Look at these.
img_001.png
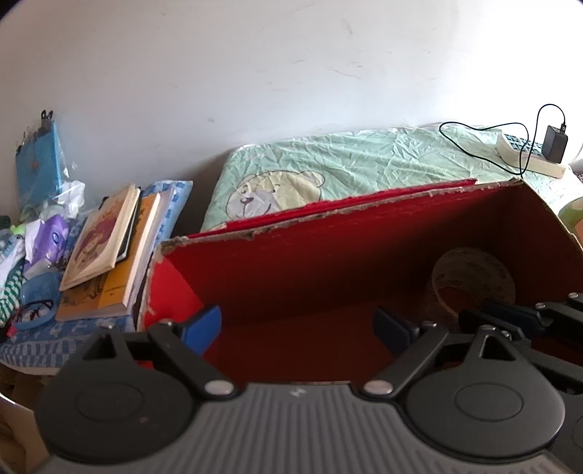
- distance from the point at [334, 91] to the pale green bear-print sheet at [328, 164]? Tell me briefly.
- Estimated: 17.0 cm.
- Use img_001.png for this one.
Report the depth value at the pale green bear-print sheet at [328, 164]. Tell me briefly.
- The pale green bear-print sheet at [328, 164] sits about 44.8 cm away.
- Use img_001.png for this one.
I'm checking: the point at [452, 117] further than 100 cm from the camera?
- nope
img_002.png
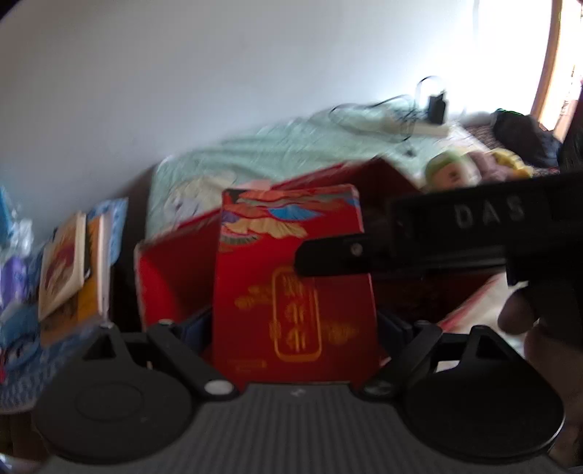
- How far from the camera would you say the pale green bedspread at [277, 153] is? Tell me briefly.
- The camera is 54.6 cm from the pale green bedspread at [277, 153].
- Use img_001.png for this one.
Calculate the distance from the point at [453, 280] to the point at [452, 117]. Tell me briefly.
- Somewhere around 46.4 cm.
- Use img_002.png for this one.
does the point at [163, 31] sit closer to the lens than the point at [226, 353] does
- nope
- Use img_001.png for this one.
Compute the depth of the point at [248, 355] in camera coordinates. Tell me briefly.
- Approximately 24.2 cm.
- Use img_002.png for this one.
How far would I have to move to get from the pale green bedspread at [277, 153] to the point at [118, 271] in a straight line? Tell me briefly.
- 39.1 cm or so.
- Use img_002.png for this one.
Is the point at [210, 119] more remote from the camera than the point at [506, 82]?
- nope
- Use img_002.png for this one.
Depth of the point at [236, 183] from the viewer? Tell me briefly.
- I'd estimate 49.0 cm.
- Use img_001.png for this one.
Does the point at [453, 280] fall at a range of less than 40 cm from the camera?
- yep
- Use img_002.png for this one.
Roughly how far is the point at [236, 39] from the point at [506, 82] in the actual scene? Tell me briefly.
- I'd say 111.3 cm.
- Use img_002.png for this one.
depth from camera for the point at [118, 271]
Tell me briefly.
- It's 41.4 cm away.
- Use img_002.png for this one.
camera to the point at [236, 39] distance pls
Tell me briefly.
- The camera is 44.7 cm from the point at [236, 39].
